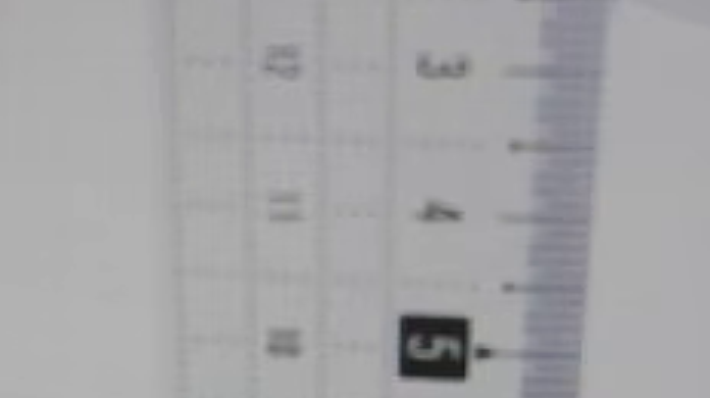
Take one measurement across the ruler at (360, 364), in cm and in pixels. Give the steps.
Real span ≈ 3.0 cm
Endpoints: (182, 364), (576, 364)
Span in pixels = 576 - 182 = 394 px
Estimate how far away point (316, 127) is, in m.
0.107
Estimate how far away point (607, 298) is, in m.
0.657
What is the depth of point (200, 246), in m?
0.111
